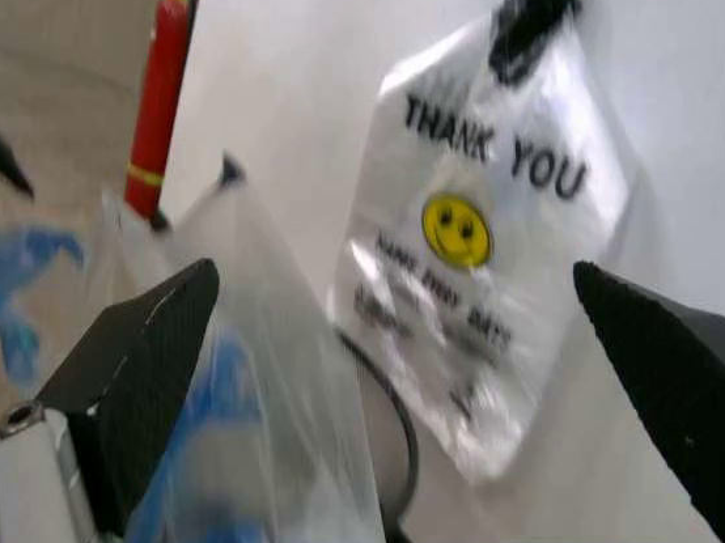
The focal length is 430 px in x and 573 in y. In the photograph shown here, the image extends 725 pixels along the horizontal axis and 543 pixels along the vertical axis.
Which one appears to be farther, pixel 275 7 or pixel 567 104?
pixel 275 7

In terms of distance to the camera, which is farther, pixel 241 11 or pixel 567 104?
pixel 241 11

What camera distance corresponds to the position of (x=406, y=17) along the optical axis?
1.874 ft

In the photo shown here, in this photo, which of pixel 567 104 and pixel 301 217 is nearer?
pixel 567 104

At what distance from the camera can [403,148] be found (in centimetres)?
54.7

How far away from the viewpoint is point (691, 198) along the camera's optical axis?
0.39 m

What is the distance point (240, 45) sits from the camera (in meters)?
0.80

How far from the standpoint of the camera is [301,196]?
699 mm

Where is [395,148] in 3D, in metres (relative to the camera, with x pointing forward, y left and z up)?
(0.557, -0.044, 0.121)

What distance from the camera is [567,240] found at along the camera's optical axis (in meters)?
0.44

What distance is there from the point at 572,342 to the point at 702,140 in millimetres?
181

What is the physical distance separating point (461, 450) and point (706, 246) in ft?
0.96

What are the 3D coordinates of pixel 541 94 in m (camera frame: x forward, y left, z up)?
(0.430, -0.180, 0.134)

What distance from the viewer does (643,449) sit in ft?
1.37

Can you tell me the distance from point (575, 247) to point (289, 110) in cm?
47.8

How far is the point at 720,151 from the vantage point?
0.38 meters

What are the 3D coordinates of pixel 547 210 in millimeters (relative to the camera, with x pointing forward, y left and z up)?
(428, -185, 46)

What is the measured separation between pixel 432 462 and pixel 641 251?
304 millimetres

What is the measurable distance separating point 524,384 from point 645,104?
246mm

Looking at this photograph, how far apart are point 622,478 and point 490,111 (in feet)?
1.03

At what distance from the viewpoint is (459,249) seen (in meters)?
0.48
